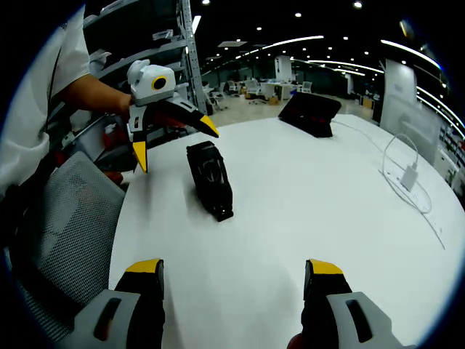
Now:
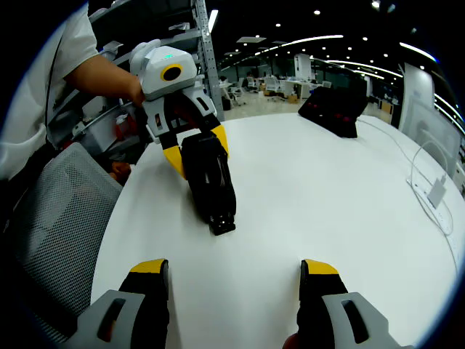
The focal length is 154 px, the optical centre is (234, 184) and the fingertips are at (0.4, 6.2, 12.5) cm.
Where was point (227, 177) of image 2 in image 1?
[224, 176]
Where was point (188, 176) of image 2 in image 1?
[194, 176]
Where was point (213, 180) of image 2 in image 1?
[215, 179]
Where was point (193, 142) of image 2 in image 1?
[196, 150]
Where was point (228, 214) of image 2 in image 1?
[227, 204]
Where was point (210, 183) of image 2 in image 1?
[214, 181]
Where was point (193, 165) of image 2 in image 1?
[199, 167]
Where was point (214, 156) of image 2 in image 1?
[215, 159]
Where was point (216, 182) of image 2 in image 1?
[217, 180]
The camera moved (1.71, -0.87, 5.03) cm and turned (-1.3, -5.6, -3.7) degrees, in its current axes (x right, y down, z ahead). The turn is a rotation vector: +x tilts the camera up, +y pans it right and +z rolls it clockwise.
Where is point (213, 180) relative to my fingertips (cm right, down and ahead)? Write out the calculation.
In image 1: (215, 179)
Lens distortion: small
Without the rotation = (215, 179) rotated by (1.3, 5.6, 3.7) degrees = (231, 175)
Shift in x = 231 − 213 = 18 px
Pixels from centre = 231 − 234 = -3 px
Depth = (focal length × move right − pixels from centre × move ahead) ÷ shift = (154 × 1.71 − (-3) × 5.03) ÷ 18 = (263.34 − (-15.09)) ÷ 18 = 278.43 ÷ 18 = 15.5 cm
Right of the camera = (x − centre x) × depth ÷ focal length = (213 − 234) × 15.5 ÷ 154 = -2.1 cm
Down from the camera = (y − centre y) × depth ÷ focal length = (180 − 184) × 15.5 ÷ 154 = -0.4 cm
Offset = (right, down, depth) − fingertips = (-2.1, -0.4, 15.5) − (0.4, 6.2, 12.5) = (-2.5, -6.6, 3.0) cm
Would the fingertips close on that exact spot? no
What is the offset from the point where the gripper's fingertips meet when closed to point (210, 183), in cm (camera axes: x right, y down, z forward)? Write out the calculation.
In image 1: (214, 181)
Lens distortion: small
Without the rotation = (214, 181) rotated by (1.3, 5.6, 3.7) degrees = (229, 177)
Shift in x = 229 − 210 = 19 px
Pixels from centre = 229 − 234 = -5 px
Depth = (focal length × move right − pixels from centre × move ahead) ÷ shift = (154 × 1.71 − (-5) × 5.03) ÷ 19 = (263.34 − (-25.15)) ÷ 19 = 288.49 ÷ 19 = 15.2 cm
Right of the camera = (x − centre x) × depth ÷ focal length = (210 − 234) × 15.2 ÷ 154 = -2.4 cm
Down from the camera = (y − centre y) × depth ÷ focal length = (183 − 184) × 15.2 ÷ 154 = -0.1 cm
Offset = (right, down, depth) − fingertips = (-2.4, -0.1, 15.2) − (0.4, 6.2, 12.5) = (-2.8, -6.3, 2.7) cm
Would the fingertips close on that exact spot? no
